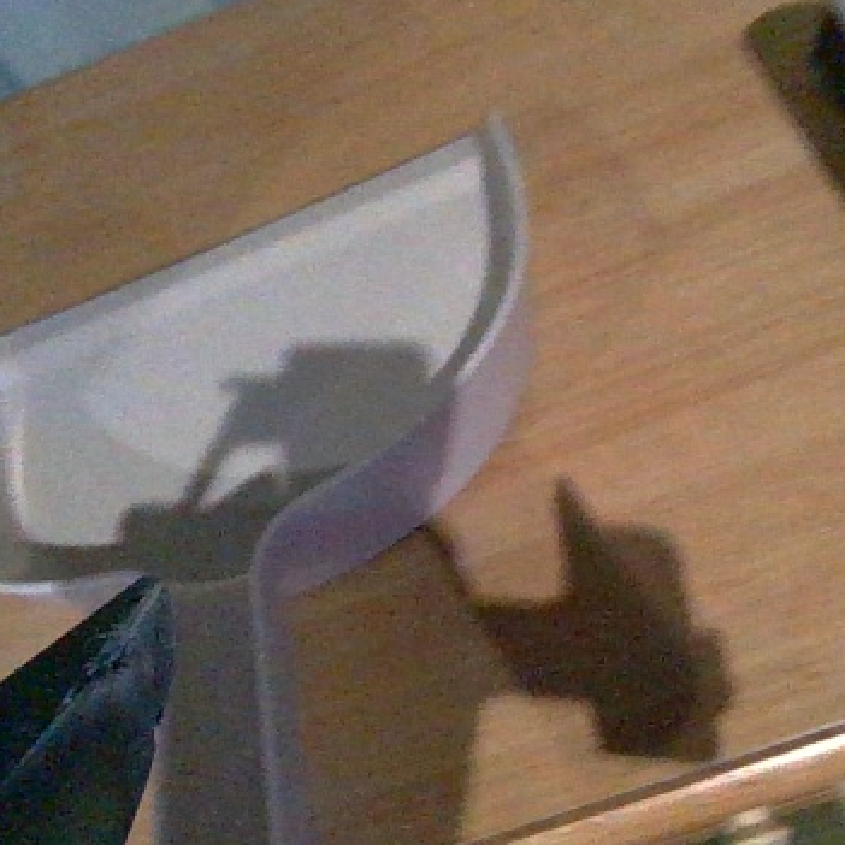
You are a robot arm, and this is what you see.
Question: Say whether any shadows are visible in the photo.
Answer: Yes, there are shadows.

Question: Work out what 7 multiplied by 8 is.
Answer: 7 multiplied by 8 is 56.

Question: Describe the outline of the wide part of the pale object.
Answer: It has one straight edge and curved sides, roughly like a half circle.

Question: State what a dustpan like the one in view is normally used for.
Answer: It is used for collecting dust and debris that has been swept up.

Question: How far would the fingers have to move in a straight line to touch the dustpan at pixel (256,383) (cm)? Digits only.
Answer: 25.2

